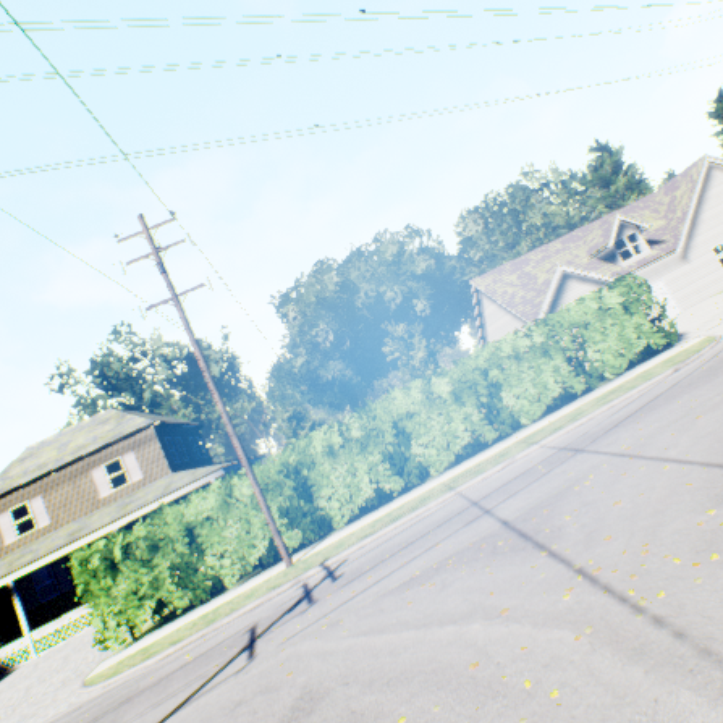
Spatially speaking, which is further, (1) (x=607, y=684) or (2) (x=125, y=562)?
(2) (x=125, y=562)

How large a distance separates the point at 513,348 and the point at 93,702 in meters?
15.2

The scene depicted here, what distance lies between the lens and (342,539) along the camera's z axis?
15804 mm

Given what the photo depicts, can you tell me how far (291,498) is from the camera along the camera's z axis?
17.5 m

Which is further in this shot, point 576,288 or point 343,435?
point 576,288

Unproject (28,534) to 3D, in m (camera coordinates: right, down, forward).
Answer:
(-17.37, 8.81, 29.01)

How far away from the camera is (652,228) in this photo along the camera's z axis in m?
32.3

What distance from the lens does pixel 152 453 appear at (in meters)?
29.8

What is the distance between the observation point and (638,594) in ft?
18.4

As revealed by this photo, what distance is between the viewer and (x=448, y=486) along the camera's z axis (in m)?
15.3

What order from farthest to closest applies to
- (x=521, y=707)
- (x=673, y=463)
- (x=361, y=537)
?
(x=361, y=537)
(x=673, y=463)
(x=521, y=707)

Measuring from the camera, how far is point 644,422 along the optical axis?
1159cm

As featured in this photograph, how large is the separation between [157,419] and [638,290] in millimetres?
26349

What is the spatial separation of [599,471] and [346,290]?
6170 cm

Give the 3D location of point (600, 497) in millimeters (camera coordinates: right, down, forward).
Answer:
(3962, 2187, 8710)

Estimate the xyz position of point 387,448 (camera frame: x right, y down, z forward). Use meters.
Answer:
(0.92, 2.86, 18.09)

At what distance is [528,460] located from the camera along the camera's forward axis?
550 inches

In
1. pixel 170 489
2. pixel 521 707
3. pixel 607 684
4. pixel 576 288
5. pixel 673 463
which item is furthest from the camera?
pixel 576 288

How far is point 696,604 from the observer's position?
4.98 metres

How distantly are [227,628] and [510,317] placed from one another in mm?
24687

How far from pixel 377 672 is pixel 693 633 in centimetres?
388

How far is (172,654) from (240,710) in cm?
645
